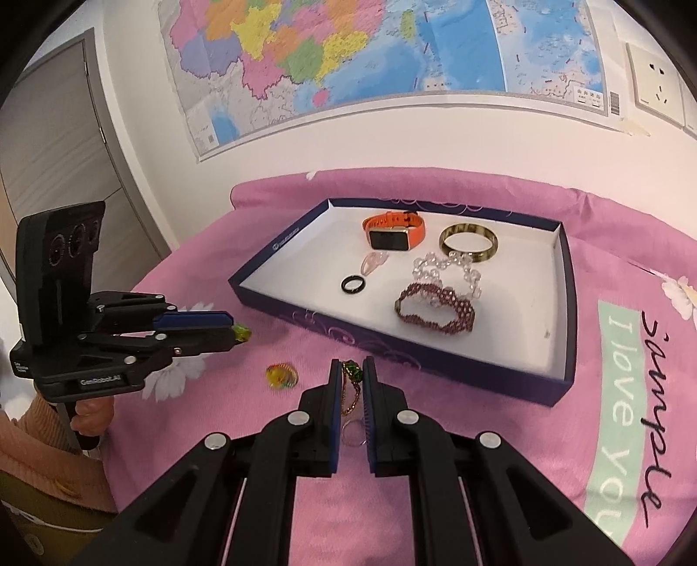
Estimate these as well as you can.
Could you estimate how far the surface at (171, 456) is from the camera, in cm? It's roughly 15.1 centimetres from the lens.
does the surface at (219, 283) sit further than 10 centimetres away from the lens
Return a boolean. true
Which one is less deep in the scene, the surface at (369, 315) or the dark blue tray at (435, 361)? Going with the dark blue tray at (435, 361).
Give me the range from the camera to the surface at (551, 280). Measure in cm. Its depth is about 19.0 centimetres.
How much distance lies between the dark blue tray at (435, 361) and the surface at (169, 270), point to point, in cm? That's roughly 46.4 centimetres.
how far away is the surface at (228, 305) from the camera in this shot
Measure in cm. About 27.6 centimetres from the camera.
